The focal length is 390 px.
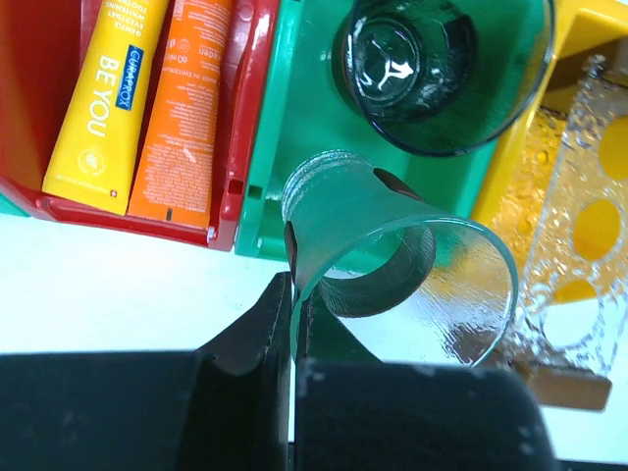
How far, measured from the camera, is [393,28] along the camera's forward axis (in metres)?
0.23

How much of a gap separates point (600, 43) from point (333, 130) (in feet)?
0.48

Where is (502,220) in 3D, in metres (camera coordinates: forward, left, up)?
(0.208, -0.104, 0.011)

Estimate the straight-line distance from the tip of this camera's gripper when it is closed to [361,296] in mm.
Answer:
47

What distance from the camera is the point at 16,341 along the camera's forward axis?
0.29 meters

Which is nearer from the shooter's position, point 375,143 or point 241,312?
point 375,143

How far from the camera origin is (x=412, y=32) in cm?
23.2

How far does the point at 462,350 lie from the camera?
0.15 metres

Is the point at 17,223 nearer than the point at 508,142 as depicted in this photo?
No

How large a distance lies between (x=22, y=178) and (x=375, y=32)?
0.21 meters

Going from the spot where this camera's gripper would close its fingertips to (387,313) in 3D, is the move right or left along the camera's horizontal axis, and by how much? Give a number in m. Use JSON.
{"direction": "right", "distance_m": 0.039}

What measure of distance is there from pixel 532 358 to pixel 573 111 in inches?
5.13

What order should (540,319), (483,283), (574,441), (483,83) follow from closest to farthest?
(483,283), (483,83), (540,319), (574,441)

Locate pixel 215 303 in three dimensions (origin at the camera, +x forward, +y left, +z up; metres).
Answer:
(0.300, 0.075, -0.050)

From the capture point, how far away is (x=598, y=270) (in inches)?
8.33

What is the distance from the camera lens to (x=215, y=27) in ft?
0.67

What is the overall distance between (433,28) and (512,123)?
0.09 meters

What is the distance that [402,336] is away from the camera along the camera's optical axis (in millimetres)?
168

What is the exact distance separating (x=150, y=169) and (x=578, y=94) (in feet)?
0.75

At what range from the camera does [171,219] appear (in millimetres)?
227

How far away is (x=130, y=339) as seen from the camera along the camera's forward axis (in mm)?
304

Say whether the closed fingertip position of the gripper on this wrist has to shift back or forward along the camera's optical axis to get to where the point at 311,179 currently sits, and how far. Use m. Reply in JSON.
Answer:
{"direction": "forward", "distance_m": 0.039}

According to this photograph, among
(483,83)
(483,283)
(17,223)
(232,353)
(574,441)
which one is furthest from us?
(574,441)

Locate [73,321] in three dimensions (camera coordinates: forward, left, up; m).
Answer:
(0.294, 0.184, -0.063)

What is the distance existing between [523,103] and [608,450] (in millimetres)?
450

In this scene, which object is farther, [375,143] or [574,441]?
[574,441]

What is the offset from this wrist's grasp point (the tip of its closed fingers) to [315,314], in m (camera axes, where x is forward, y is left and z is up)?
(-0.048, -0.006, -0.002)
